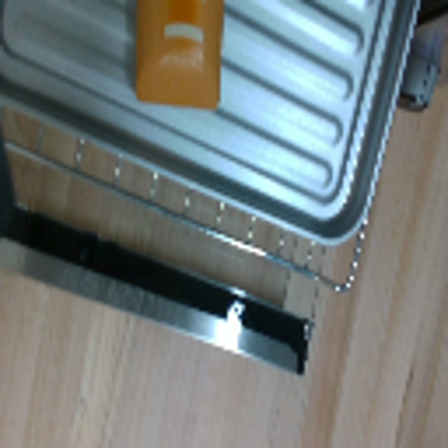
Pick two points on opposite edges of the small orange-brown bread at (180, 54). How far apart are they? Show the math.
Actual size ≈ 4.4 cm
Edge pixels: (138, 54), (218, 54)
Size in pixels = 218 - 138 = 80 px
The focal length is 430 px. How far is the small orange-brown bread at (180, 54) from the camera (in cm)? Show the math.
Depth = focal length · actual size / size in pixels = 430 · 4.4 / 80 = 23.7 cm
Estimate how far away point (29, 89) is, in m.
0.253
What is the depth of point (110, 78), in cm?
26.0
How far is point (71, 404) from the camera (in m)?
0.350
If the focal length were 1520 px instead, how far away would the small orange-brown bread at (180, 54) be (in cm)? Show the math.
Depth = focal length · actual size / size in pixels = 1520 · 4.4 / 80 = 83.6 cm
